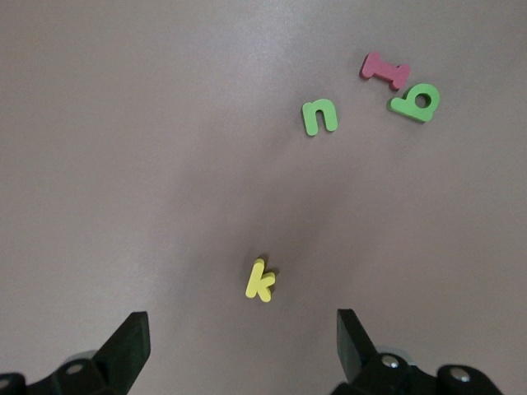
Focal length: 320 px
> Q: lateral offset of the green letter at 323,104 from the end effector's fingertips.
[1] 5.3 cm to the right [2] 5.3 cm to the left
1
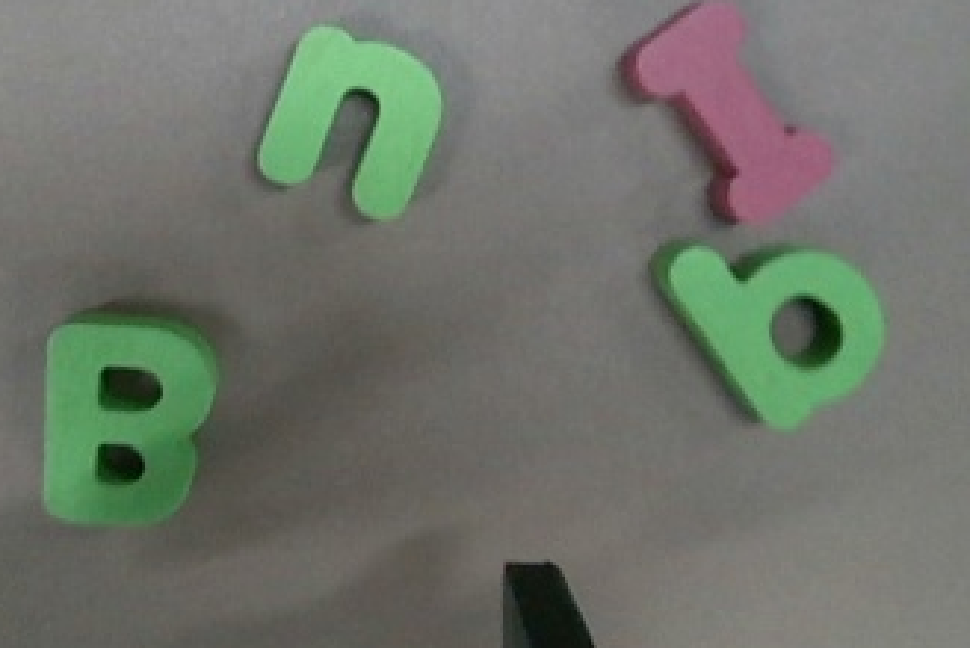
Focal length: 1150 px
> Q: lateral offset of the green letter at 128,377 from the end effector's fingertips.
1.8 cm to the left
